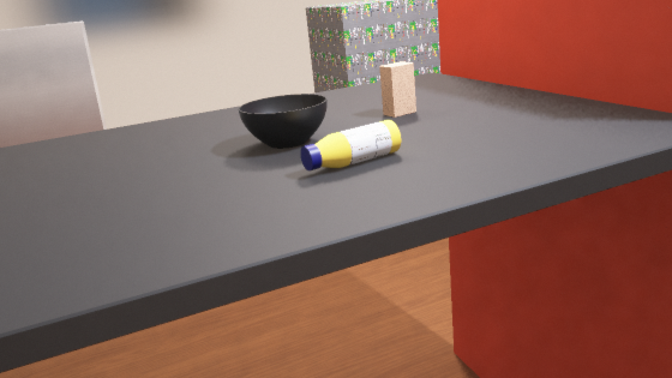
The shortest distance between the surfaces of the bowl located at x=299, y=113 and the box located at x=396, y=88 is 5.0 inches.
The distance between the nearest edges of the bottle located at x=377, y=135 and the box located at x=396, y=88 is 6.7 inches.
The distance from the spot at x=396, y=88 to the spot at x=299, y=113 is 8.5 inches.
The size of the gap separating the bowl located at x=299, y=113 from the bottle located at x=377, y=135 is 2.9 inches.
